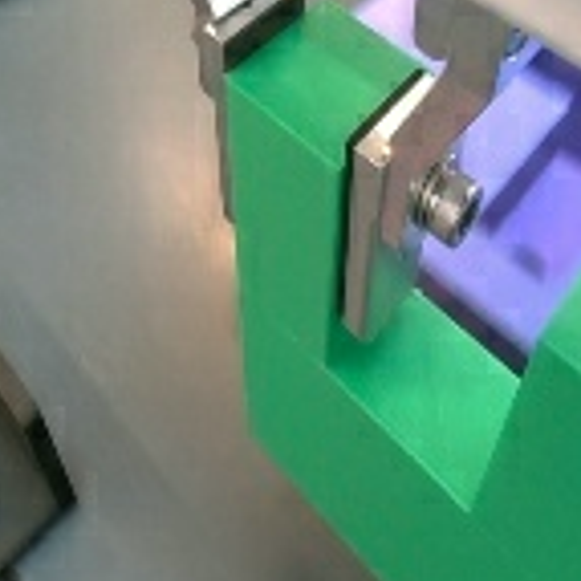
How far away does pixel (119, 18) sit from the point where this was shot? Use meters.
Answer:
0.402
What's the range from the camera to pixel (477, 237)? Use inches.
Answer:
9.0
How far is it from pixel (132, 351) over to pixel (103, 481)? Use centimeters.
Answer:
4.8
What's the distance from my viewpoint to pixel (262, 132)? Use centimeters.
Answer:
13.2
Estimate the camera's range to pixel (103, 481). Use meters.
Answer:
0.239
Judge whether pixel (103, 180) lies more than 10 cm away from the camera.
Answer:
Yes.
